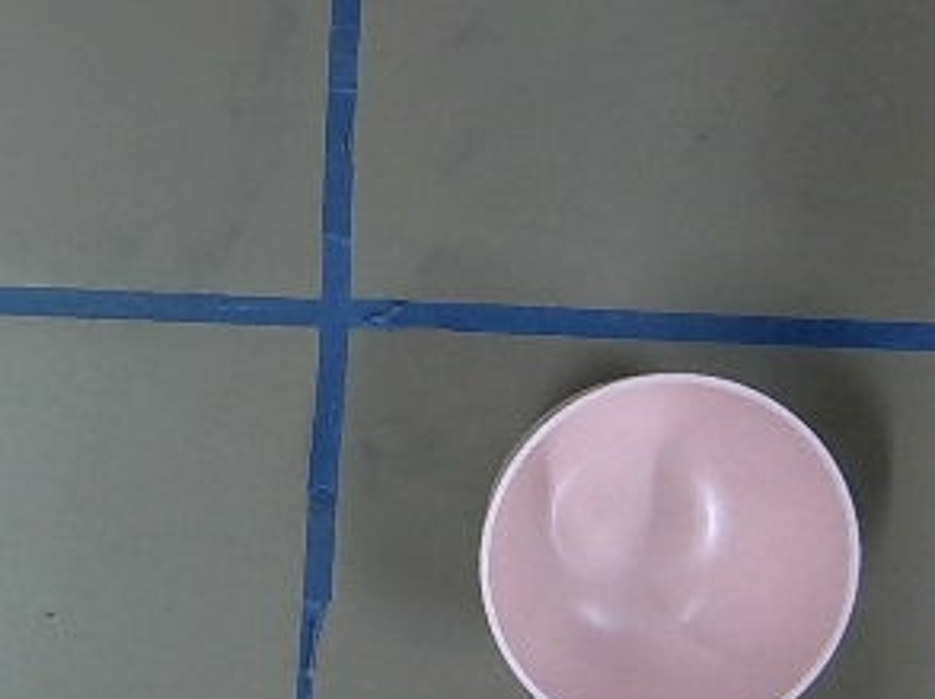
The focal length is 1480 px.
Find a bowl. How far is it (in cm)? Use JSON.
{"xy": [671, 531], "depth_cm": 51.1}
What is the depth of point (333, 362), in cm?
50.6
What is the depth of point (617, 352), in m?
0.51
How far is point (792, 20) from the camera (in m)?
0.50
